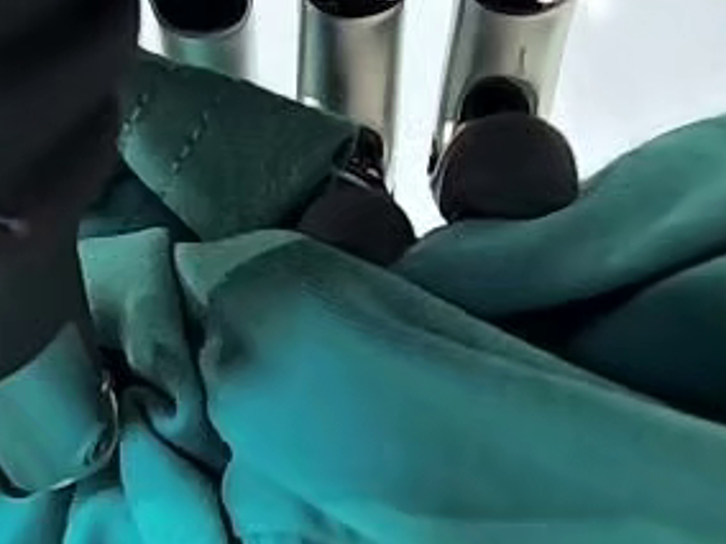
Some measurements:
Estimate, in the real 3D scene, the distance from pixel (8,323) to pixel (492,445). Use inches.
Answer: 2 inches
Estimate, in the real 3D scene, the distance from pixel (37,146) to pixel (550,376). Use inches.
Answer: 2 inches
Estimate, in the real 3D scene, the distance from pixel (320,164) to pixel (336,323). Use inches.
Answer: 1 inch
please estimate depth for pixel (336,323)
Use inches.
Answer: 3 inches
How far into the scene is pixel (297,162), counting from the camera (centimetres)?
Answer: 11 centimetres
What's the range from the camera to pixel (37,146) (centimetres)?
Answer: 6 centimetres
